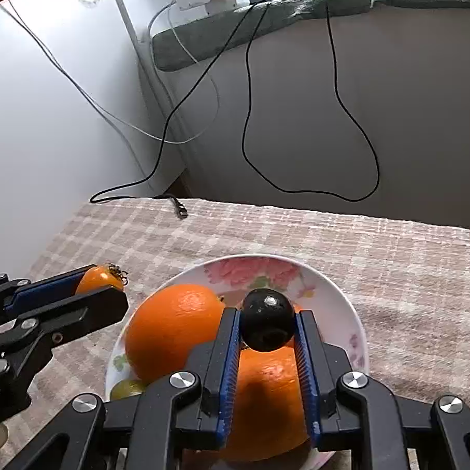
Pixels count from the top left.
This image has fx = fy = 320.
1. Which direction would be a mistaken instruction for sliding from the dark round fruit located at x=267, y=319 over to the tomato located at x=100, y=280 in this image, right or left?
Right
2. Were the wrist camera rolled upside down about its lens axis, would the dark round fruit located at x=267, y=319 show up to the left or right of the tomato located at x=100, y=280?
Left
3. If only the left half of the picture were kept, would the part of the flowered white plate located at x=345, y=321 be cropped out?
Yes
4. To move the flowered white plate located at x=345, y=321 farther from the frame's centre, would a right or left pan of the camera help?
Left
